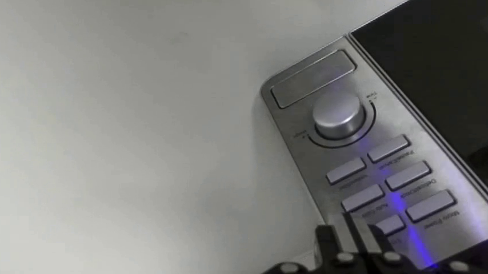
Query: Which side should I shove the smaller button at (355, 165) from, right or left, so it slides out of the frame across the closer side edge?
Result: left
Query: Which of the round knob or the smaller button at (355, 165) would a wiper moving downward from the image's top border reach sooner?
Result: the round knob
